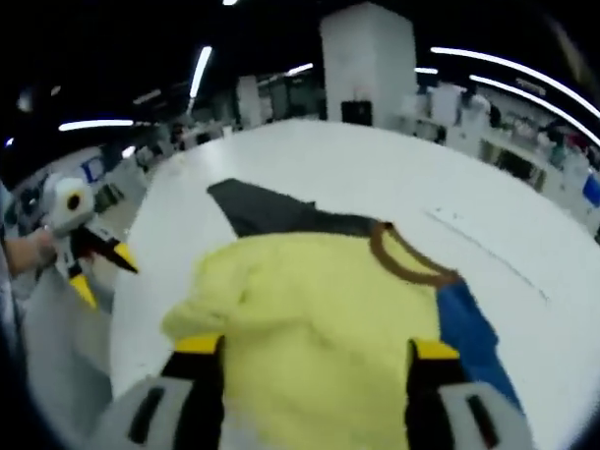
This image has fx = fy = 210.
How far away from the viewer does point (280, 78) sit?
Estimated at 4466 mm.
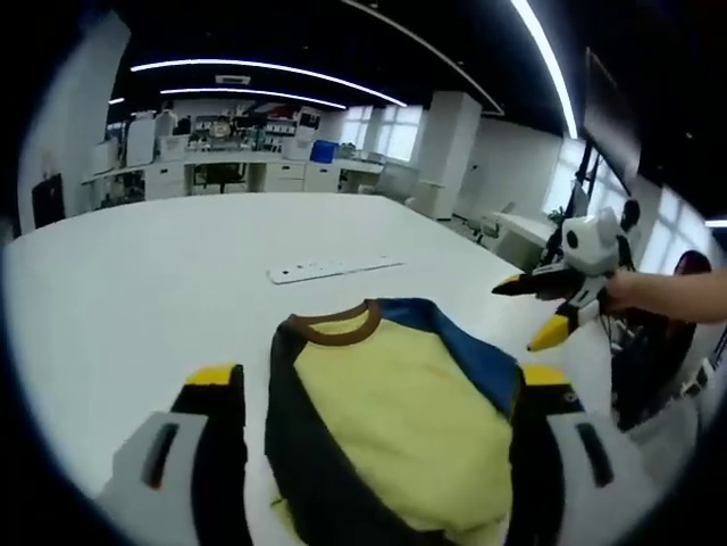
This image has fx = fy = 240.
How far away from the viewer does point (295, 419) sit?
Estimated at 176 mm.
